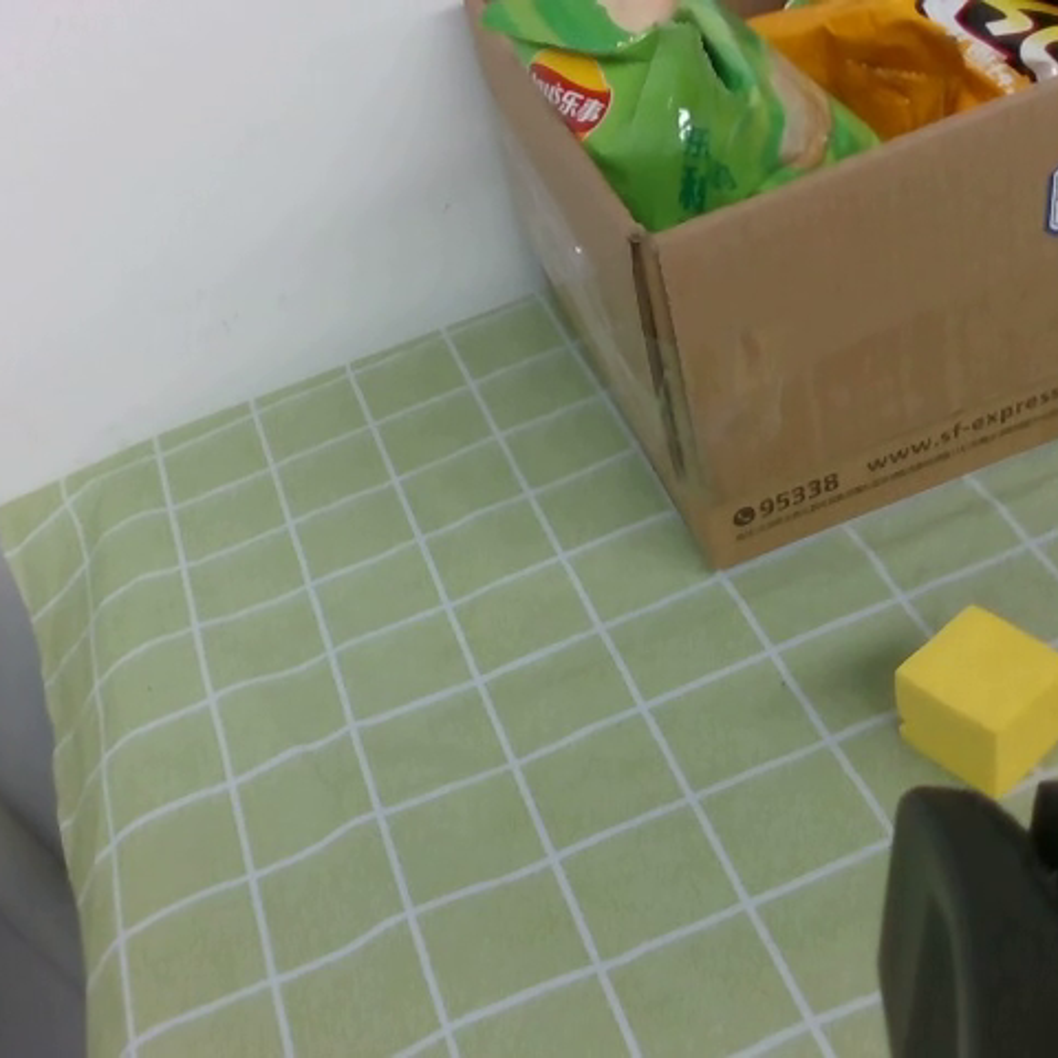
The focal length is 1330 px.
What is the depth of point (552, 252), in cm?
53.6
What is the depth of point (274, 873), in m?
0.453
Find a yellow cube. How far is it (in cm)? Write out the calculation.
Pixel: (984, 693)
Endpoints: (913, 654), (1055, 743)
Span in the image = √((1055 - 913)² + (743 - 654)²) = 168 px
True span ≈ 5.1 cm
Depth = focal length · true span / span in the image = 1330 · 5.1 / 168 = 40.4 cm
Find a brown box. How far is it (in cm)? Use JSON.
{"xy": [836, 342], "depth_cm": 42.6}
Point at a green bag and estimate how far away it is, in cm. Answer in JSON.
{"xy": [695, 120], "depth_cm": 39.7}
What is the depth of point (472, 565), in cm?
53.1
